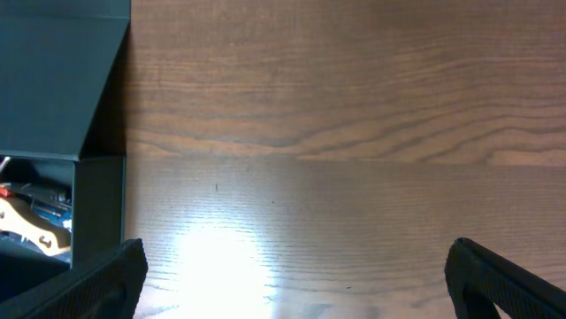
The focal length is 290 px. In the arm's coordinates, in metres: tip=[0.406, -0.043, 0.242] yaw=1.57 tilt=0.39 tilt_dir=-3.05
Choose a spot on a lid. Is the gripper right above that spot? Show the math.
Lid: pixel (62, 35)
Where the gripper would land: (290, 179)
Gap right in the picture: about -0.270 m
Gap up in the picture: about 0.172 m
Picture right, in the arm's axes = (cos(yaw), sin(yaw)) = (cos(1.57), sin(1.57)) = (0.001, 1.000)
Picture up, in the arm's axes = (-sin(yaw), cos(yaw)) = (-1.000, 0.001)
Move = gap right * picture right + gap up * picture up = -0.270 * (0.001, 1.000) + 0.172 * (-1.000, 0.001) = (-0.172, -0.270) m
Target = tip + move = (0.406, -0.043) + (-0.172, -0.270) = (0.234, -0.313) m
Distance to move = sqrt((-0.172)^2 + (-0.270)^2) = 0.320 m
Lined up (within 0.02 m)? 0.320 >= 0.02, so no
